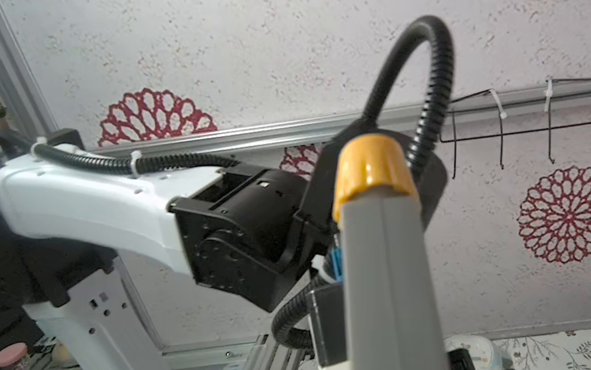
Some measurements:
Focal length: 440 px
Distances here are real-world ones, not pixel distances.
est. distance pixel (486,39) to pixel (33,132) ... 27.0 in
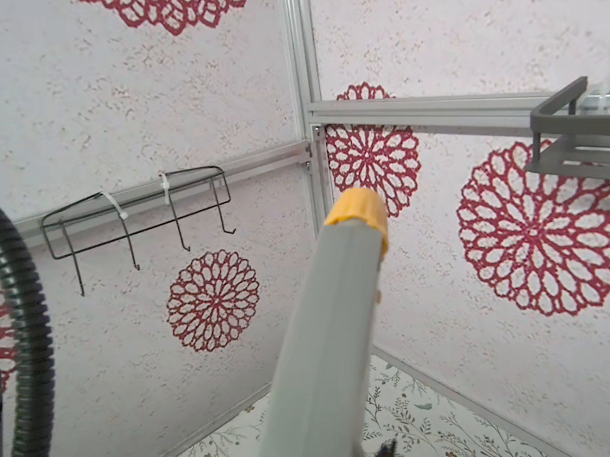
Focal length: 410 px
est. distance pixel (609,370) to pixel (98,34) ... 29.0 in
